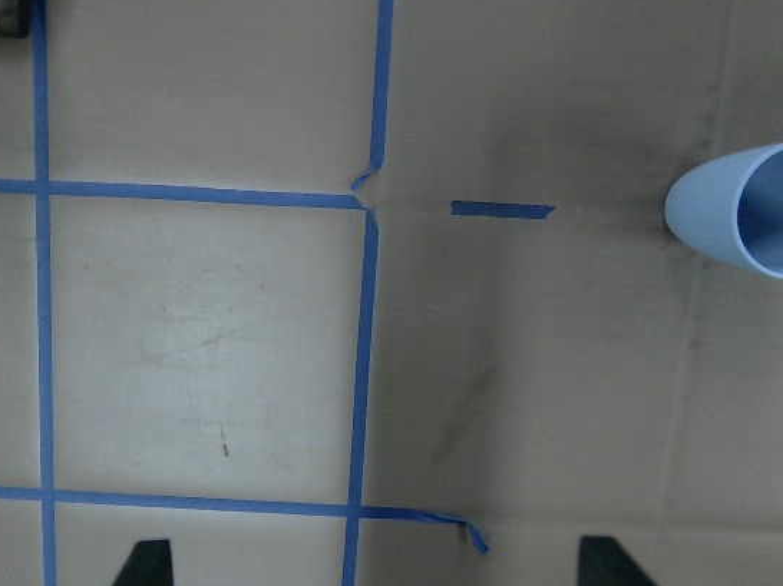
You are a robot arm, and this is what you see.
Query: How far is the cup seen at [723, 209] from the end of the gripper fingers? (in inches) Answer in JSON.
Result: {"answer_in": 13.1}
